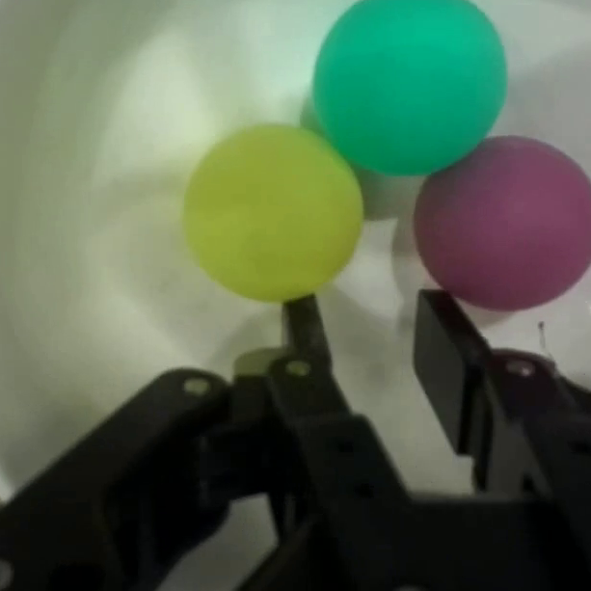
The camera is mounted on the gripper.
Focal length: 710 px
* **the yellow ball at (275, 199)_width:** 3.7 centimeters
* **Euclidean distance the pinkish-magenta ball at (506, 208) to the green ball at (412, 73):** 3.3 centimeters
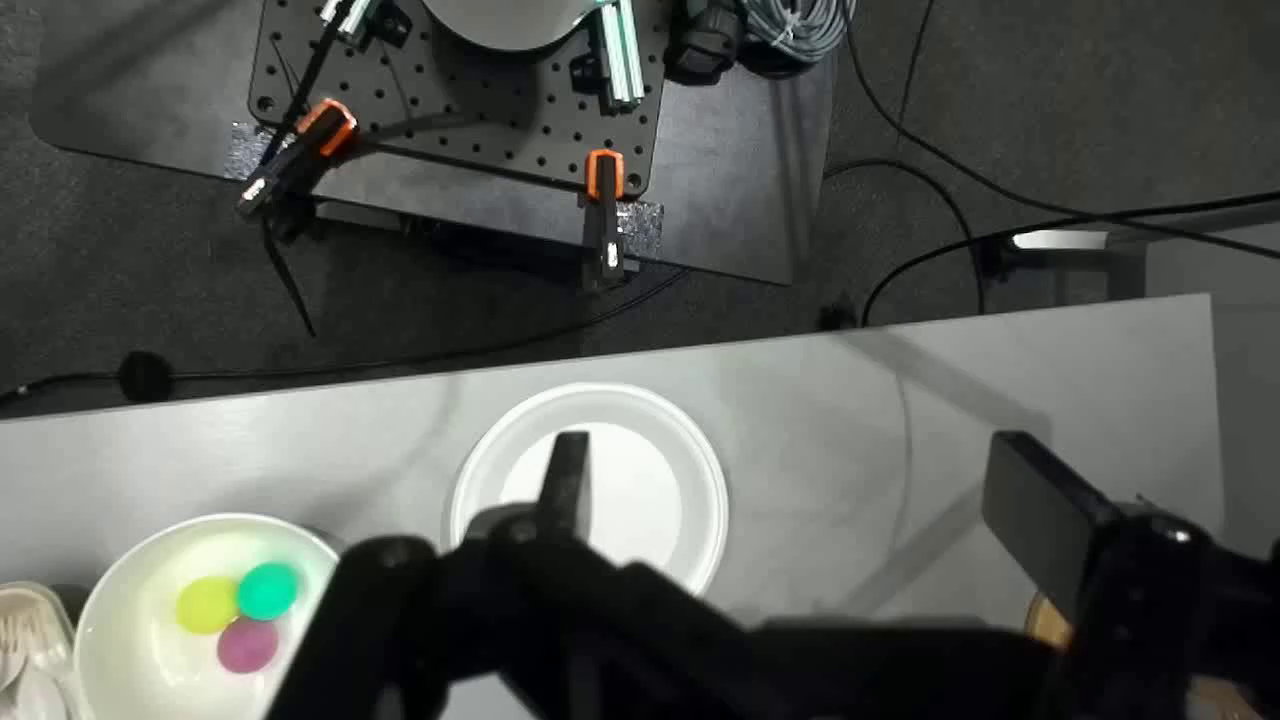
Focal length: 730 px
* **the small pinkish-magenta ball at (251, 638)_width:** 3.9 centimeters
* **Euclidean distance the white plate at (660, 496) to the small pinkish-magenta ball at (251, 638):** 31.7 centimeters
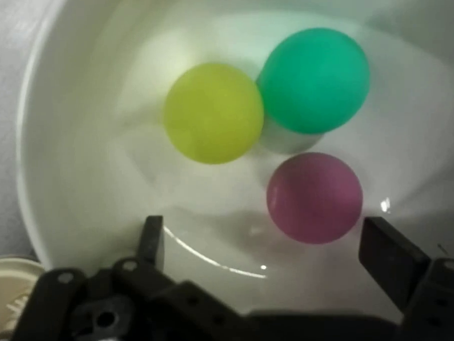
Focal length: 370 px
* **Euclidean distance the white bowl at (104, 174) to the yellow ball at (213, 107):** 5.1 centimeters
